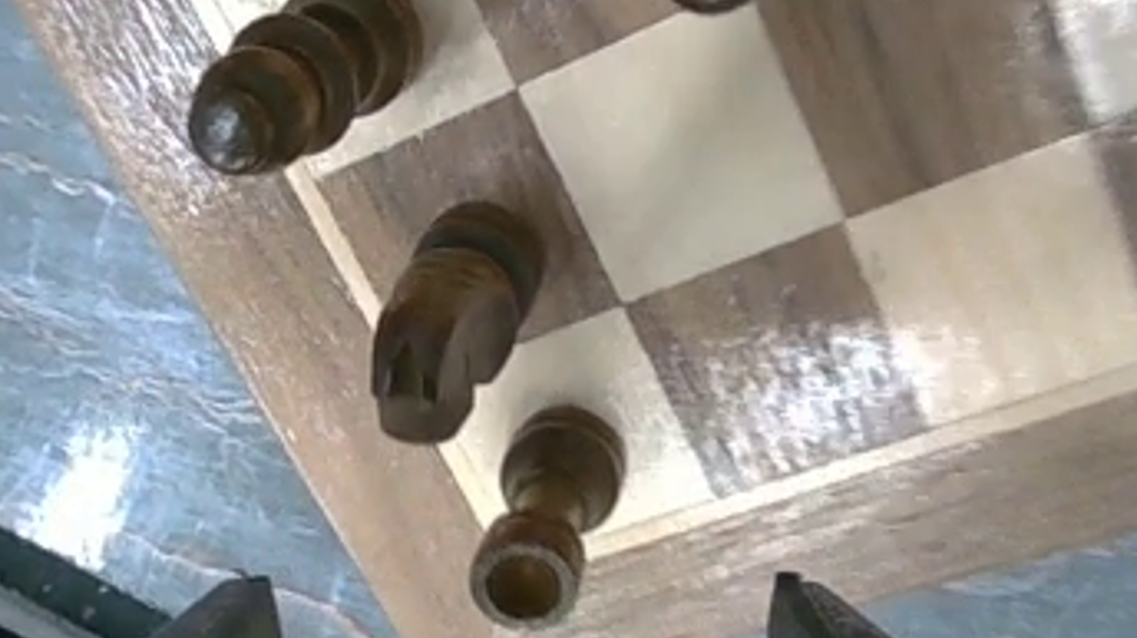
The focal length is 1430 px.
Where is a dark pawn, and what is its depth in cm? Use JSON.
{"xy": [315, 64], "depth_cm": 14.8}
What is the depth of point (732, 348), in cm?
18.3
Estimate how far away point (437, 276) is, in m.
0.161
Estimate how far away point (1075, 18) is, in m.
0.157
